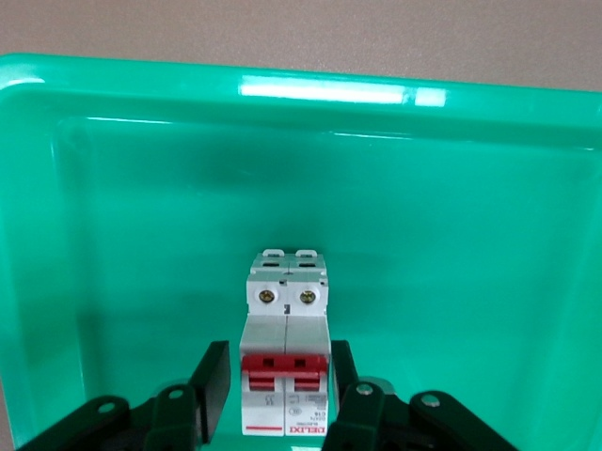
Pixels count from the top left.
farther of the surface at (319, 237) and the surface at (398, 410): the surface at (319, 237)
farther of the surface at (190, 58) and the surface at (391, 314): the surface at (391, 314)
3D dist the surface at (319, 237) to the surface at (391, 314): 6.3 cm
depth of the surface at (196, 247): 19.9 cm
